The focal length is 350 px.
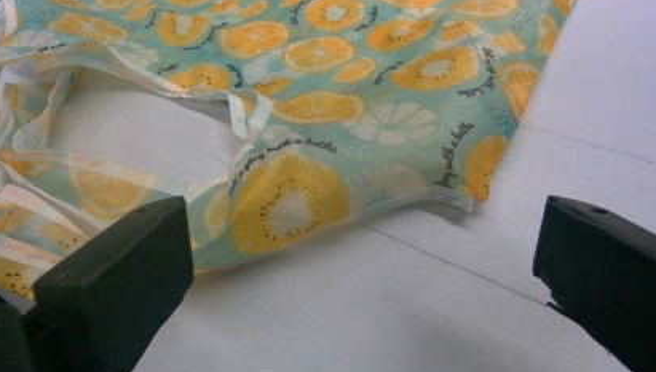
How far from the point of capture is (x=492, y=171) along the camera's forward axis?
162 mm

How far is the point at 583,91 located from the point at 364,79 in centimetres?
12.7

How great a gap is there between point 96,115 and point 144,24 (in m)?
0.110

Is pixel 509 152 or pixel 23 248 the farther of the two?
pixel 509 152

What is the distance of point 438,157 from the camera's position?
15.5cm

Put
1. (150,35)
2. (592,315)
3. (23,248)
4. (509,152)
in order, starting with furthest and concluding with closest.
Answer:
(150,35) > (509,152) > (23,248) > (592,315)

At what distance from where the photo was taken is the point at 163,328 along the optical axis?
143mm

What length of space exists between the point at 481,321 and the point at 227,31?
26.4 centimetres

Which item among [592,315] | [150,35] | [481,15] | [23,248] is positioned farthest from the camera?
[150,35]

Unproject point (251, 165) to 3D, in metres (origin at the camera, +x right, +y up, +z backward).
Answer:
(-0.032, 0.009, -0.144)

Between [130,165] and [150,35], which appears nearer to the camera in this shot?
[130,165]

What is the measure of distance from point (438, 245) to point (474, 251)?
1.5 centimetres

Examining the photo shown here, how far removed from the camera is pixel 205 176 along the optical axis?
0.186 meters

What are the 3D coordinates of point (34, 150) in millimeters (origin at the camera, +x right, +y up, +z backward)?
(-163, 19, -192)

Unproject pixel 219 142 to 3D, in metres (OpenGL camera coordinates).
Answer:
(-0.062, 0.024, -0.197)

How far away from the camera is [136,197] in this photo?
17.5 centimetres

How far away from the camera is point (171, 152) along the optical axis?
0.199 meters

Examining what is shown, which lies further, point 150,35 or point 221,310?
point 150,35

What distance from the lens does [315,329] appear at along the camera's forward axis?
0.136 m

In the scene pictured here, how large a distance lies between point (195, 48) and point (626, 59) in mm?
290

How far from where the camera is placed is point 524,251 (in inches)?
5.77

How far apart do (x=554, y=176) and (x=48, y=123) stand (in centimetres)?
29.4

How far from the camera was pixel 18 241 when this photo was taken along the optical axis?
0.469 feet
